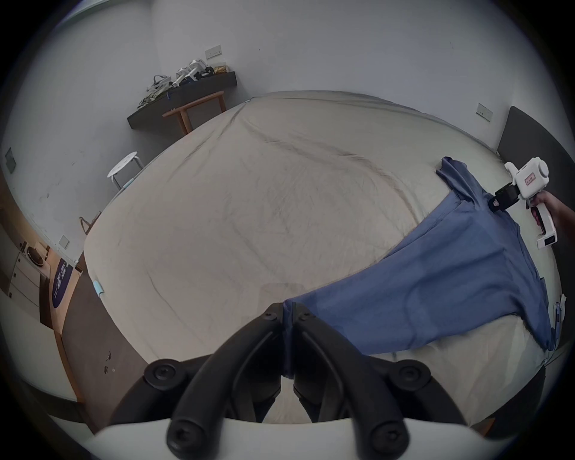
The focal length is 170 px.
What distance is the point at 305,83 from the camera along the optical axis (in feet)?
3.059

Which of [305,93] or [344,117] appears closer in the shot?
[344,117]

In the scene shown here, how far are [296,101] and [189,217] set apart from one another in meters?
0.844

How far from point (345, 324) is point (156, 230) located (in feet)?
1.118

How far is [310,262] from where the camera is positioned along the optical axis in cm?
20.6

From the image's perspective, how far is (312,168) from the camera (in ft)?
1.067

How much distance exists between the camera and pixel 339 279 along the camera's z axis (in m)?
0.189

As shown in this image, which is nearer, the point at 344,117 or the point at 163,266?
the point at 163,266

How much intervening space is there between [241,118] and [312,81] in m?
0.777

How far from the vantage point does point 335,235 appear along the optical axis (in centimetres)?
22.5

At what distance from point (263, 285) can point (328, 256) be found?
0.088 metres

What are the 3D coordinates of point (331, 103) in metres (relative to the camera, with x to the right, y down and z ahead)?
(0.224, -0.648, 0.689)

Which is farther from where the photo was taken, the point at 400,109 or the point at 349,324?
the point at 400,109

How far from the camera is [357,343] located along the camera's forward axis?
134mm

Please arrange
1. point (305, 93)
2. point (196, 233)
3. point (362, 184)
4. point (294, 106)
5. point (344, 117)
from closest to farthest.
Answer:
1. point (196, 233)
2. point (362, 184)
3. point (344, 117)
4. point (294, 106)
5. point (305, 93)

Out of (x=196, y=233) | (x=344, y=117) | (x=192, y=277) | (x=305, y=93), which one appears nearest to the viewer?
(x=192, y=277)

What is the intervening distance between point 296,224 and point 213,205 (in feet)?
0.509

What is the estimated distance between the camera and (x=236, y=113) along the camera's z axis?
659mm

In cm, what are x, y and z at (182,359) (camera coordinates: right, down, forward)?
(-12.6, 15.3, 13.8)

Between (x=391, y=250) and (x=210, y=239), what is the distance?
0.850 feet

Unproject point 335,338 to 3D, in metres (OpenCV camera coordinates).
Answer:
(0.022, 0.049, 0.065)

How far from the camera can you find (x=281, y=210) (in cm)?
26.2

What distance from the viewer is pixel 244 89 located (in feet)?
3.528
